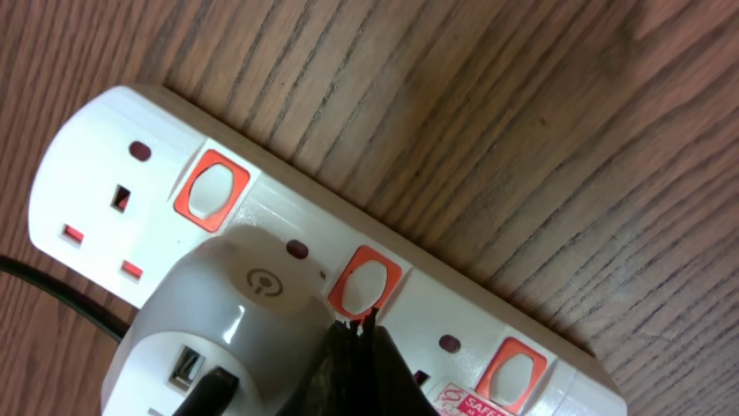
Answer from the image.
In this image, the depth of point x=498, y=110 is roughly 4.5 in.
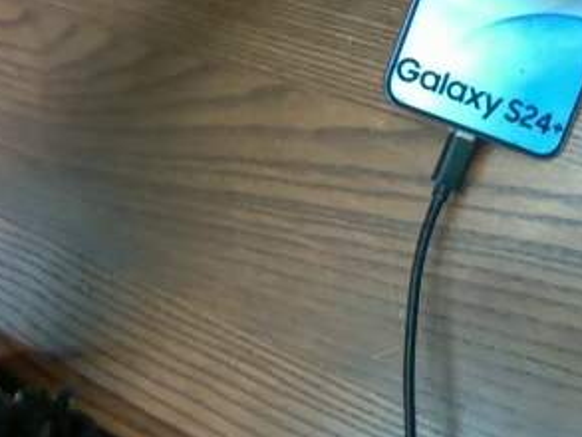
In this image, the depth of point x=410, y=406 is roughly 11.0 in.
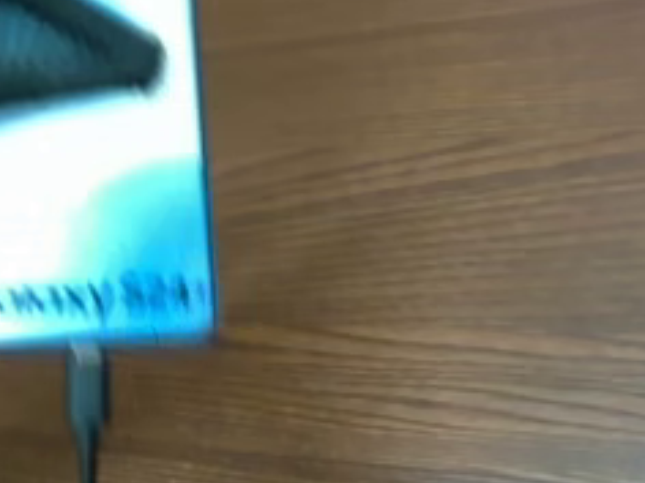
In this image, the depth of point x=127, y=454 is roughly 18.1 in.
